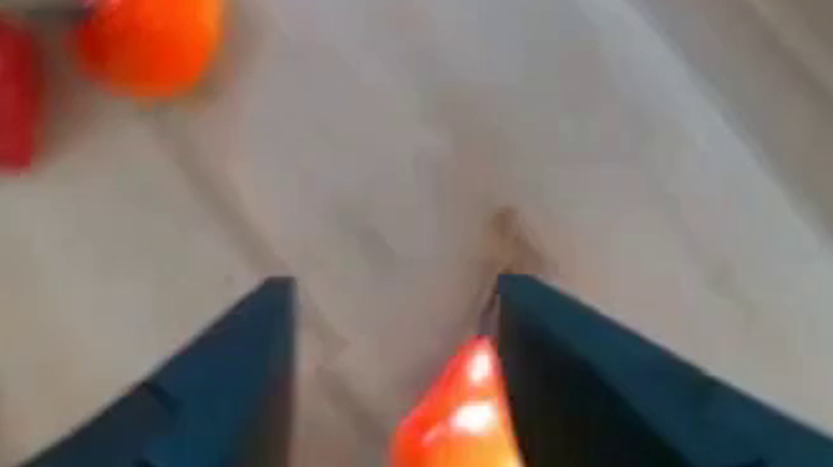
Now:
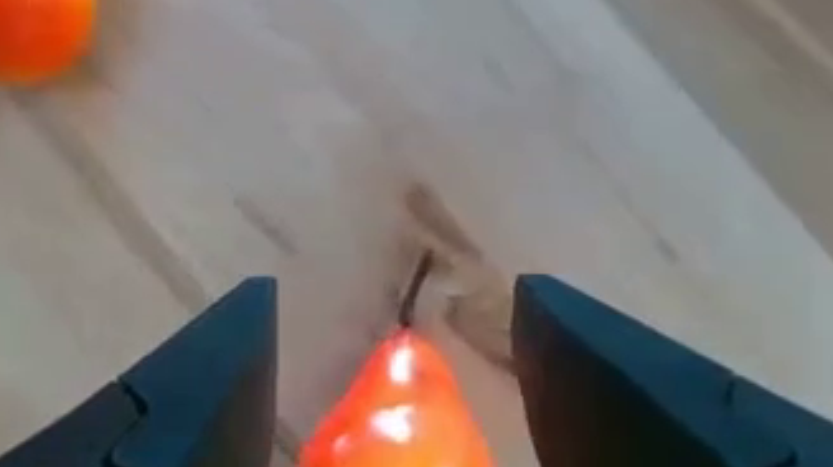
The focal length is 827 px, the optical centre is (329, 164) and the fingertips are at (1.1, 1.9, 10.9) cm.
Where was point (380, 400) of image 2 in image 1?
[459, 396]
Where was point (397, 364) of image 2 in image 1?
[475, 366]
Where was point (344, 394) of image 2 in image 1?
[427, 390]
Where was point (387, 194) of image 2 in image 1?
[471, 208]
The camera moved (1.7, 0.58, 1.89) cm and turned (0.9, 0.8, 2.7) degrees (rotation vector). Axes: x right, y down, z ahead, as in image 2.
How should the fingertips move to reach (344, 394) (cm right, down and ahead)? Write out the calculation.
Same point in image 1: (427, 390)
Lens distortion: small
With the camera's turn undone = (427, 390) rotated by (-0.9, -0.8, -2.7) degrees = (427, 399)
Shift in x = 427 - 344 = 83 px
Pixels from centre = 427 - 329 = 98 px
Depth = (focal length * move right - pixels from centre * move ahead) / shift = (827 * 1.7 - 98 * 1.89) / 83 = (1405.9 - 185.22) / 83 = 1220.68 / 83 = 14.7 cm
Right of the camera = (x - centre x) * depth / focal length = (344 - 329) * 14.7 / 827 = 0.3 cm
Down from the camera = (y - centre y) * depth / focal length = (394 - 164) * 14.7 / 827 = 4.1 cm
From the fingertips = (right, down, depth) - fingertips = (0.3, 4.1, 14.7) - (1.1, 1.9, 10.9) = (-0.8, 2.2, 3.8) cm
Between the fingers? no
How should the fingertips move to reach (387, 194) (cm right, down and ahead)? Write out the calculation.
Same point in image 1: (471, 208)
Lens distortion: small
With the camera's turn undone = (471, 208) rotated by (-0.9, -0.8, -2.7) degrees = (461, 214)
Shift in x = 461 - 387 = 74 px
Pixels from centre = 461 - 329 = 132 px
Depth = (focal length * move right - pixels from centre * move ahead) / shift = (827 * 1.7 - 132 * 1.89) / 74 = (1405.9 - 249.48) / 74 = 1156.42 / 74 = 15.6 cm
Right of the camera = (x - centre x) * depth / focal length = (387 - 329) * 15.6 / 827 = 1.1 cm
Down from the camera = (y - centre y) * depth / focal length = (194 - 164) * 15.6 / 827 = 0.6 cm
From the fingertips = (right, down, depth) - fingertips = (1.1, 0.6, 15.6) - (1.1, 1.9, 10.9) = (0.0, -1.3, 4.7) cm
Between the fingers? no
